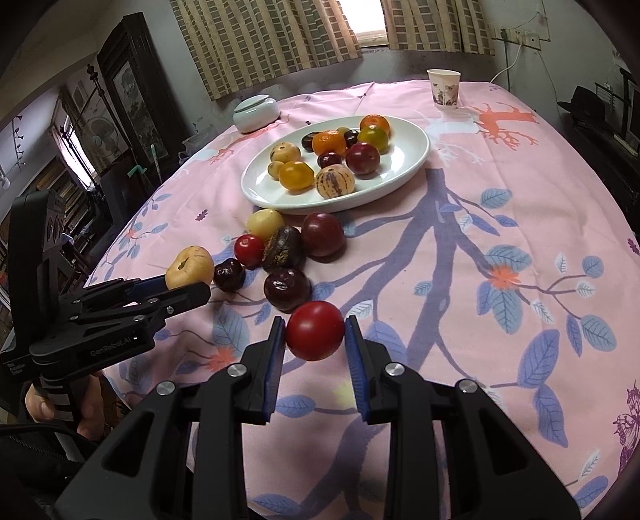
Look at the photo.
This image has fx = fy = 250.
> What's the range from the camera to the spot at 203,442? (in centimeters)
Somewhere near 4.4 cm.
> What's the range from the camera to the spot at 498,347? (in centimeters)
Somewhere near 12.0 cm.
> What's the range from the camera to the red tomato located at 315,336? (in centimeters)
Somewhere near 11.1 cm.
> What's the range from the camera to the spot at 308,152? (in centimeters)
Somewhere near 37.1 cm.
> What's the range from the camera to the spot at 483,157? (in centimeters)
Somewhere near 24.9 cm.
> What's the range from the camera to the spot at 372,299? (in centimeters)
Somewhere near 18.1 cm.
